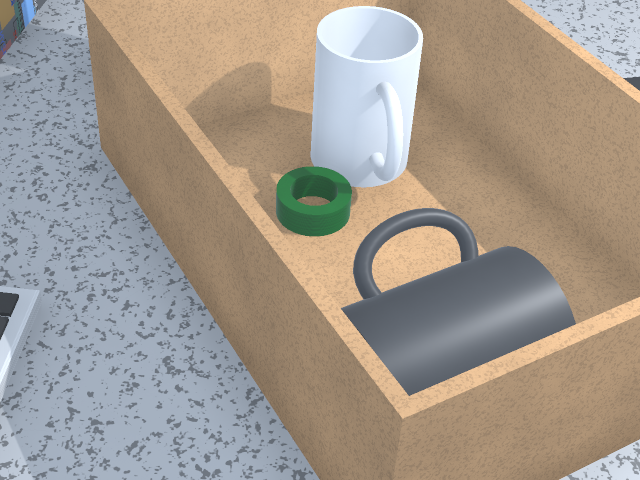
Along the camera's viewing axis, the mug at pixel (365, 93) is 69 centimetres out.
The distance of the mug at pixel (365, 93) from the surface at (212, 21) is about 13 centimetres.
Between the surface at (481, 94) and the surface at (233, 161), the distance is 19 centimetres.
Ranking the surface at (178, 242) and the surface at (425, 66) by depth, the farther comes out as the surface at (425, 66).
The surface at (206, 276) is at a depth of 64 centimetres.
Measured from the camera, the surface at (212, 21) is 74 centimetres away.
